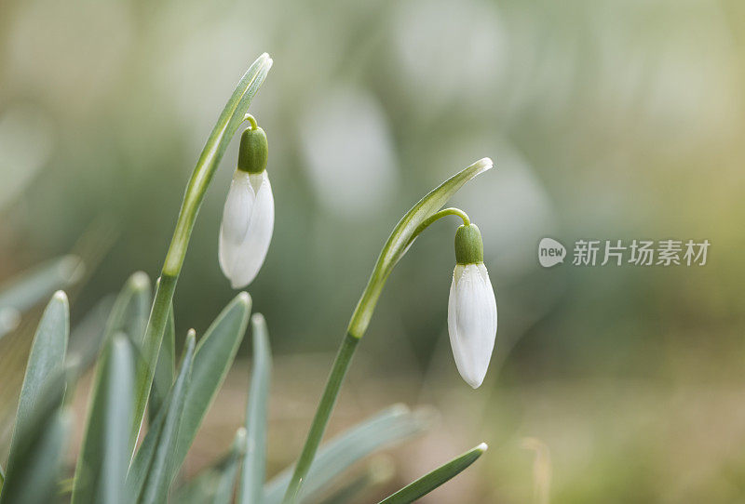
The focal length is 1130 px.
What does the snowdrop flower at (247,211) measure across? Report lengths in mm. 7 mm
How much length does the snowdrop flower at (247,211) have? Report lengths in mm. 24 mm
what's the real distance the green flower cap at (253,150) to the pointed green leaf at (210,368)
Report lengths in mm. 38 mm
What's the camera's distance to the pointed green leaf at (210,368)? Report lengths in mm. 178 mm
